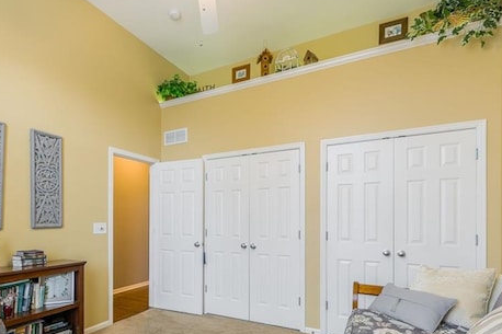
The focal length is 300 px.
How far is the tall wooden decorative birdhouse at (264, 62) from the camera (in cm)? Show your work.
Opposite edges: (267, 48), (261, 76)
Real span ~ 35.4 cm
Span in pixels = sqrt((267 - 261)**2 + (76 - 48)**2) = 29 px
Distance from the camera = focal length * real span / span in pixels = 300 * 35.4 / 29 = 366.2 cm
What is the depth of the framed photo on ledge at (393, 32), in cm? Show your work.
Opposite edges: (378, 34), (408, 27)
Real span ~ 31.7 cm
Span in pixels = sqrt((408 - 378)**2 + (34 - 27)**2) = 31 px
Distance from the camera = focal length * real span / span in pixels = 300 * 31.7 / 31 = 306.8 cm
